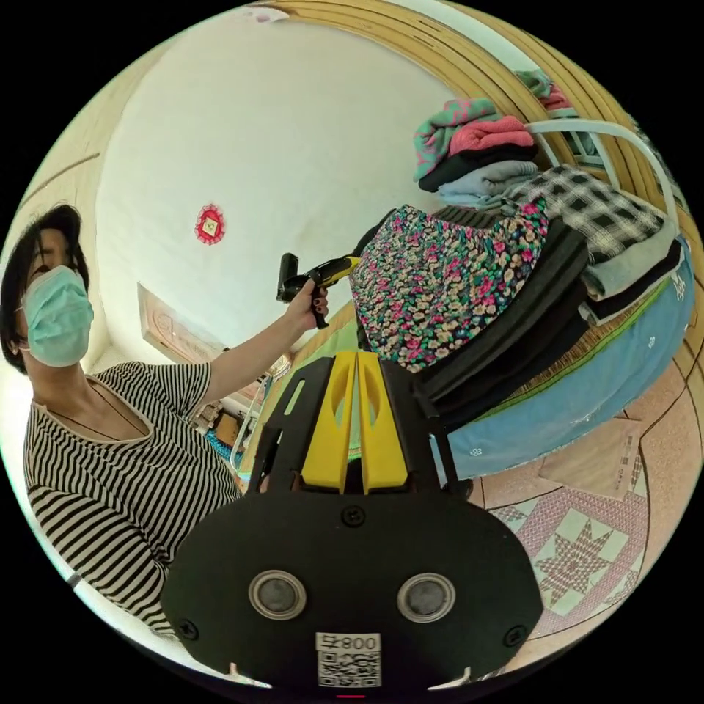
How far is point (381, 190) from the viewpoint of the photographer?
31.92 inches

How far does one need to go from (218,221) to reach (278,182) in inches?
17.57

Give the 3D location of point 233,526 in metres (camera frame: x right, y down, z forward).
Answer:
(-0.032, 0.044, 0.038)

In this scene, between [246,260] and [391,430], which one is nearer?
[391,430]

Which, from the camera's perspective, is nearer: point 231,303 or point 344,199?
point 344,199

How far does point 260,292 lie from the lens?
1284mm

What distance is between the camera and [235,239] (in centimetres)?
101.3

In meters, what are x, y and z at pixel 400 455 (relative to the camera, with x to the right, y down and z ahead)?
(0.016, 0.033, 0.066)

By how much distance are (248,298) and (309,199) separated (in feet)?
2.593

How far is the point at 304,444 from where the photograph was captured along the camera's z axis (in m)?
0.068

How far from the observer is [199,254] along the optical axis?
1071 mm

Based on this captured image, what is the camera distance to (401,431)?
74mm

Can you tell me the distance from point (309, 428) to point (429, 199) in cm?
116.0

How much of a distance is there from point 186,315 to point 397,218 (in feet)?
6.473

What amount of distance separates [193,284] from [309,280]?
1489 mm

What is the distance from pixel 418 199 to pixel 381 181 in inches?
7.83

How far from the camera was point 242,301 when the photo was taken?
1.341 m

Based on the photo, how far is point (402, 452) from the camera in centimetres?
6.8

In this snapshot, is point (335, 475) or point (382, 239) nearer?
point (335, 475)

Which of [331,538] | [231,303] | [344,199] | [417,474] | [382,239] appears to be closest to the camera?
[331,538]

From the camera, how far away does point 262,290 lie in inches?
50.16

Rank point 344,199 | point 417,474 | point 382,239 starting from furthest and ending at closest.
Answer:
1. point 344,199
2. point 382,239
3. point 417,474

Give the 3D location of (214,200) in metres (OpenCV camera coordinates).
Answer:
(-0.809, -0.909, 0.819)
